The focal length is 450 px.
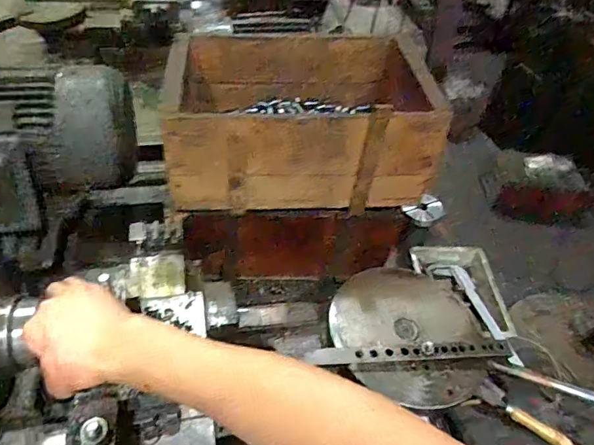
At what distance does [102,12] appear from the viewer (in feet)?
3.919

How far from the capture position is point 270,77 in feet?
2.413

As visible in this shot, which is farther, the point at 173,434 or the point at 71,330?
the point at 173,434

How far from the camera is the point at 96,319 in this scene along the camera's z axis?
345mm

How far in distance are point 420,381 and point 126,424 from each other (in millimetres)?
319

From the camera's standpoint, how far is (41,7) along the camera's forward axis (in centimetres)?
114.1

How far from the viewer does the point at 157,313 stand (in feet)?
1.572

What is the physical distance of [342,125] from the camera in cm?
56.9

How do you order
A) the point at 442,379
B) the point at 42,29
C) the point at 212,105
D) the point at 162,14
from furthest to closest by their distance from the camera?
the point at 42,29, the point at 162,14, the point at 212,105, the point at 442,379

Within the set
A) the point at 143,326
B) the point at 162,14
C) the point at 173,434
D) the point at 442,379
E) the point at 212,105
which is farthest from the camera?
the point at 162,14

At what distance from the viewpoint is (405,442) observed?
26.9cm

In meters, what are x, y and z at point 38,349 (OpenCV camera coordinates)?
(-0.204, 0.100, 0.346)

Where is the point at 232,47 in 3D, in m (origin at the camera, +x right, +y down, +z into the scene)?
(-0.102, -0.276, 0.706)

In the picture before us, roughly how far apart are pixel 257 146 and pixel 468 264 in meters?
0.460

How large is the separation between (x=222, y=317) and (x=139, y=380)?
0.234 m

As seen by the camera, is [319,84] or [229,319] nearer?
[229,319]

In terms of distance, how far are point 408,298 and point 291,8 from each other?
0.888 metres

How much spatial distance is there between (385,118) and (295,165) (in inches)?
5.09

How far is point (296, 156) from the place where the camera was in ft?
1.955

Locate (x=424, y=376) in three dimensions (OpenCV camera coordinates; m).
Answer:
(0.144, 0.176, 0.531)

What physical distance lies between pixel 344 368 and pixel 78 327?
11.73 inches

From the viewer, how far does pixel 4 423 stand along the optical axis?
0.450m

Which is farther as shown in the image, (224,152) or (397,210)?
(397,210)
